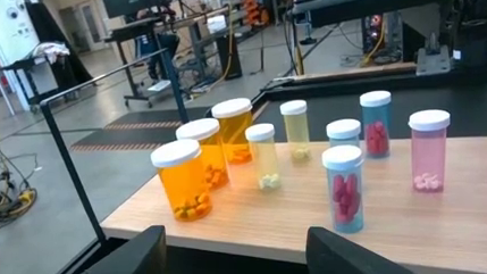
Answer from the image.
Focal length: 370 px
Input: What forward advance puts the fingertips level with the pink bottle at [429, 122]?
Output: About 16.9 cm.
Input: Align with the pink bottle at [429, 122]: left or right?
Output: Right.
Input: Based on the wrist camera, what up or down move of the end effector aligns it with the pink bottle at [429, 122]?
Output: 0.2 cm up.
